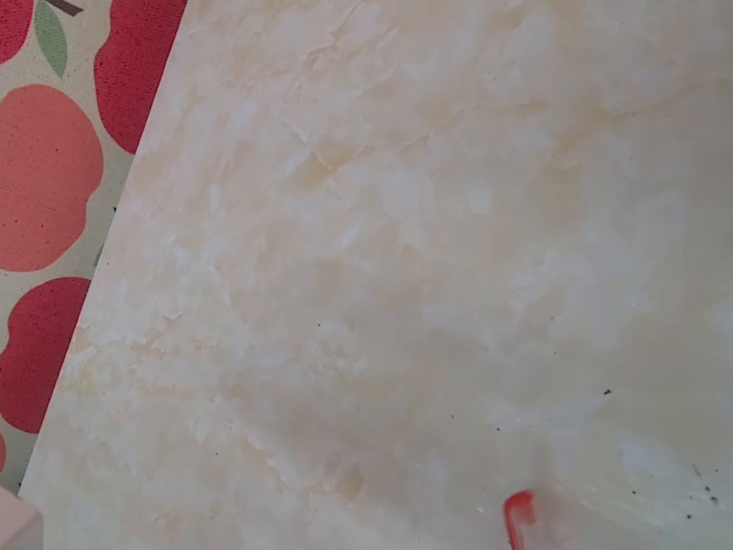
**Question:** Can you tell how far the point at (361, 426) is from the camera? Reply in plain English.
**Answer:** By my estimate, the point at (361, 426) is 33.6 cm from the camera.

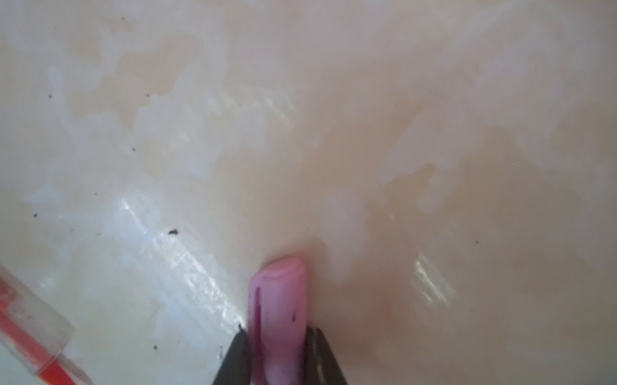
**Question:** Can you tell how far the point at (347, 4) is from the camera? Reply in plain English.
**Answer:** By my estimate, the point at (347, 4) is 7.9 cm from the camera.

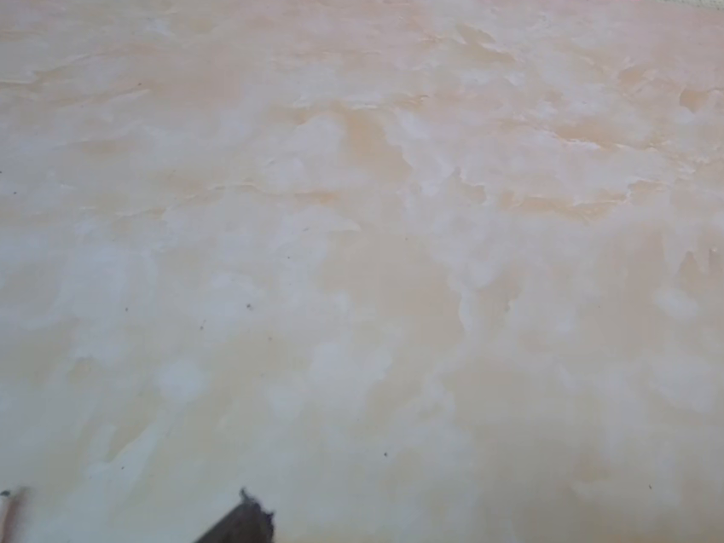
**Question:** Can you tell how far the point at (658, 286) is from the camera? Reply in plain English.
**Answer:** By my estimate, the point at (658, 286) is 20.6 cm from the camera.

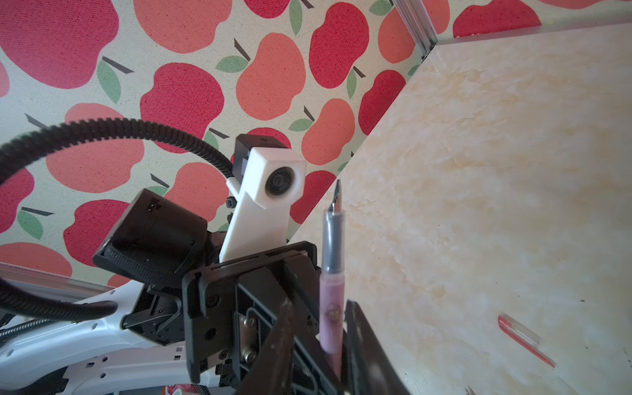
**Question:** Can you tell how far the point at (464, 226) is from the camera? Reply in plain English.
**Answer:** By my estimate, the point at (464, 226) is 33.5 cm from the camera.

